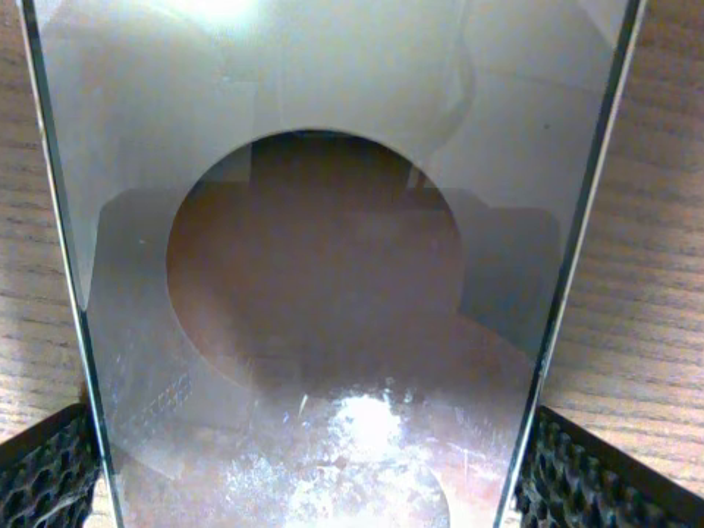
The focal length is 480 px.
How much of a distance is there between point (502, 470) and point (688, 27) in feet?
0.260

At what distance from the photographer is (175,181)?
0.068m

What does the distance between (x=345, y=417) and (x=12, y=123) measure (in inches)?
2.89

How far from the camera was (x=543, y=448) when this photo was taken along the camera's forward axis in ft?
0.278

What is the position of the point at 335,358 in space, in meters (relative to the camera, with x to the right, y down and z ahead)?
(-0.003, 0.016, 0.081)

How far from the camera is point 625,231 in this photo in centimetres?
8.5

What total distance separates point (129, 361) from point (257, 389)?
0.023 meters

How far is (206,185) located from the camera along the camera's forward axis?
0.069m

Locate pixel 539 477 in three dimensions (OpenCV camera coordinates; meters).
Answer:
(0.032, 0.037, 0.085)

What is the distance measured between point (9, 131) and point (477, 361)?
8.5 cm

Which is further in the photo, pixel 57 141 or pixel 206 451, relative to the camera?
pixel 206 451

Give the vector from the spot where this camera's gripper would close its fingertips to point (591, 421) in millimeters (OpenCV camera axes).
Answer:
(58, -2, 6)

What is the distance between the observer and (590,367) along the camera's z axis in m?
0.095

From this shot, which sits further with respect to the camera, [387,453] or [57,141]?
[387,453]

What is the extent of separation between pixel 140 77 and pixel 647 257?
0.087 meters

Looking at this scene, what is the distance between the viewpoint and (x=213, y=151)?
0.067 m

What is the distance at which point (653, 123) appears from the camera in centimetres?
7.9

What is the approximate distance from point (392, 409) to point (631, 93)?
0.209 feet

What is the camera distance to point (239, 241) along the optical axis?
0.240ft

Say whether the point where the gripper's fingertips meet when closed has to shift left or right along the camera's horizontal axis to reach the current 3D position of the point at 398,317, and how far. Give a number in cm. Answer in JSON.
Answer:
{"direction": "right", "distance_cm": 1.7}

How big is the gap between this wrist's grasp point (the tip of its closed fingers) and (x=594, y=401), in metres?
0.058

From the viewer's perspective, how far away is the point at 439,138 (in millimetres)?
69

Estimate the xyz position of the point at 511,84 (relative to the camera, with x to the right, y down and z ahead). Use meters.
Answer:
(0.022, -0.025, 0.068)
